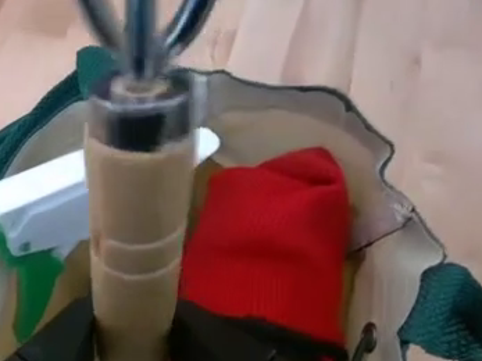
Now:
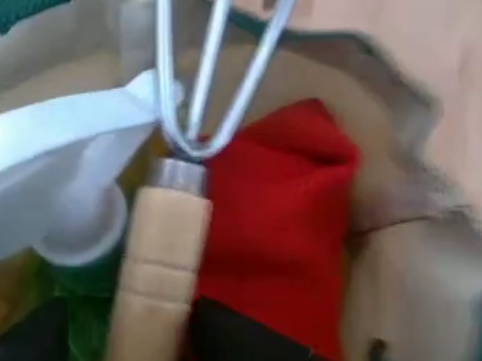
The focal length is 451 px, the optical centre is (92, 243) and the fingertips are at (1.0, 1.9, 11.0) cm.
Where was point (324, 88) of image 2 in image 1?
[328, 140]
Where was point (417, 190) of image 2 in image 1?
[385, 208]
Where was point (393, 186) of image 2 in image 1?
[377, 209]
